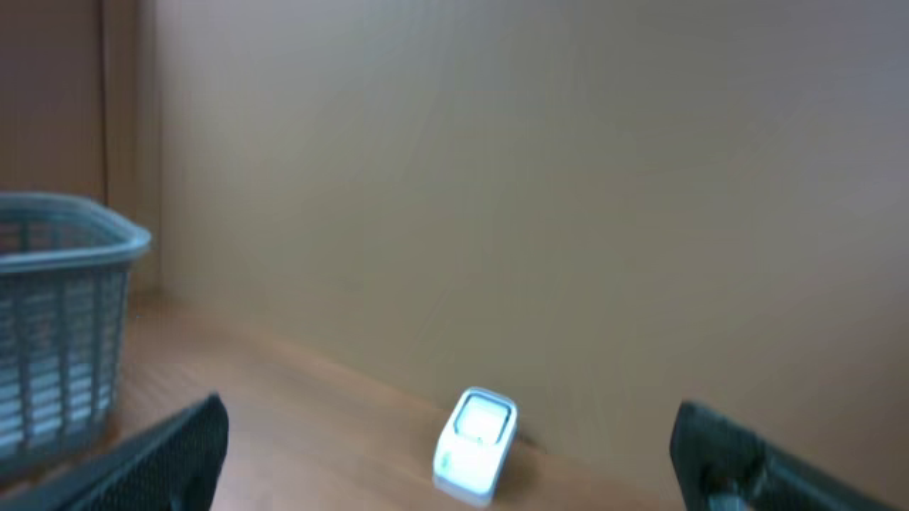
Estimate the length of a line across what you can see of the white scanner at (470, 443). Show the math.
Real span ≈ 9.3 cm
Endpoints: (442, 434), (505, 456)
Apparent span = √((505 - 442)² + (456 - 434)²) = 67 px
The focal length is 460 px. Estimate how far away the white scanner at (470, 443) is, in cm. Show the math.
Distance from the camera = focal length · real span / apparent span = 460 · 9.3 / 67 = 63.9 cm
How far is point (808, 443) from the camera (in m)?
0.59
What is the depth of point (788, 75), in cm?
52.7
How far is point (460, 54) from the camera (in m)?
0.69
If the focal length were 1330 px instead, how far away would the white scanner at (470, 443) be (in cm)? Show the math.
Distance from the camera = focal length · real span / apparent span = 1330 · 9.3 / 67 = 184.6 cm
